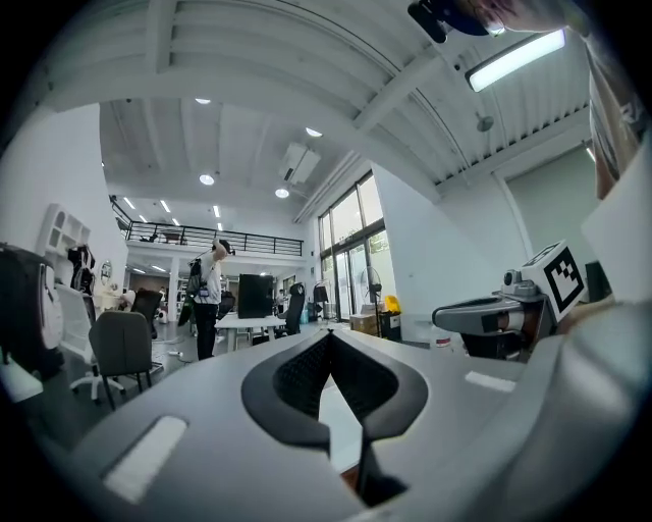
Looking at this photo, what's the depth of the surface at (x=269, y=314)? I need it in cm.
160.0 cm
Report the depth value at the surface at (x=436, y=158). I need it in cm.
164.8 cm
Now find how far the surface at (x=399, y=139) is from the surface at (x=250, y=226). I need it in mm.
6275 mm
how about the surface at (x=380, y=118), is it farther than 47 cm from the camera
yes
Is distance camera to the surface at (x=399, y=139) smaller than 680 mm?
no
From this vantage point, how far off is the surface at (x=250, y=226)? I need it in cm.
613.5 cm
